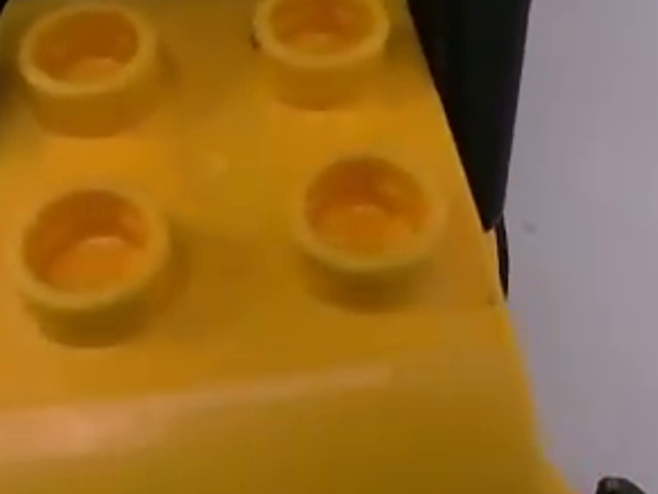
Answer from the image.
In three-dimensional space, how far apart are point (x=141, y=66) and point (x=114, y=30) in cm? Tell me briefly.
About 0.6 centimetres apart.
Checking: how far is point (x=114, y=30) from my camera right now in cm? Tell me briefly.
Estimated at 6.4 centimetres.
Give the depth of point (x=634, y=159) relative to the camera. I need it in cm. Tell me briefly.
Approximately 13.2 centimetres.
